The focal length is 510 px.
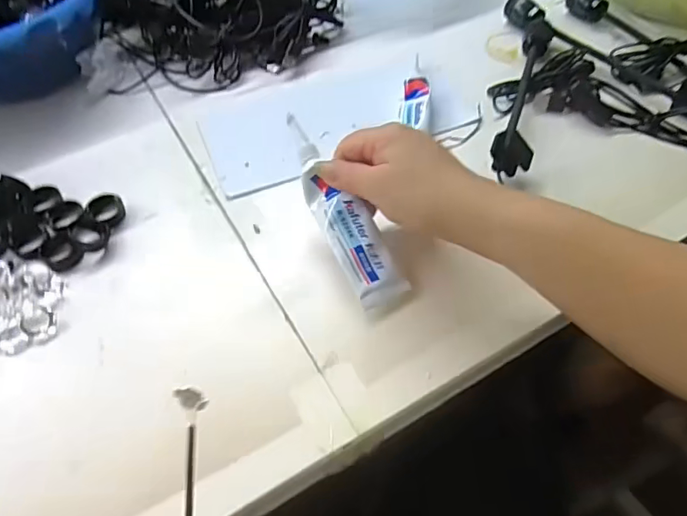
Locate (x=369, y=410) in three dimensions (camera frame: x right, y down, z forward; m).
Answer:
(0.016, 0.091, 0.302)

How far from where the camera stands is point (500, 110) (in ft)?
1.516

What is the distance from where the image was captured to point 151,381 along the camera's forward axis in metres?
0.320

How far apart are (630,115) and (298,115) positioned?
298mm

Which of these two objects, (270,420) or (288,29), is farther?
(288,29)

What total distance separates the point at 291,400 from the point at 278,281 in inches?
3.60

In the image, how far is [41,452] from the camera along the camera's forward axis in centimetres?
29.1

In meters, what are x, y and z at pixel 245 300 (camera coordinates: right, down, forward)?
(-0.069, 0.030, 0.356)

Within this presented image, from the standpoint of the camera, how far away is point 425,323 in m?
0.338

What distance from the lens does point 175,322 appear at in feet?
1.140

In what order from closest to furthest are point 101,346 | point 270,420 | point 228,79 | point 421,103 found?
point 270,420 < point 101,346 < point 421,103 < point 228,79

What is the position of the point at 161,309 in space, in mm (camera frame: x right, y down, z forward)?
(-128, 36, 355)

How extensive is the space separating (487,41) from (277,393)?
424 mm

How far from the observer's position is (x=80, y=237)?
38.0 cm

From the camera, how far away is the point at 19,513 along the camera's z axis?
27.2 centimetres

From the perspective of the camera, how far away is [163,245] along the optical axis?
39.1cm

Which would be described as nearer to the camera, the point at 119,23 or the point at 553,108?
the point at 553,108

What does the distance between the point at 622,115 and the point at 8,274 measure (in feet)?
1.688

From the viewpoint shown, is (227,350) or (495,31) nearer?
(227,350)

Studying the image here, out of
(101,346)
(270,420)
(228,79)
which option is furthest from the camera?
(228,79)

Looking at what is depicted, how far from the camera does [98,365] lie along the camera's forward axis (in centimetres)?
32.8

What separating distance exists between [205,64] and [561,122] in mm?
352

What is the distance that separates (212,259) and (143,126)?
0.593ft
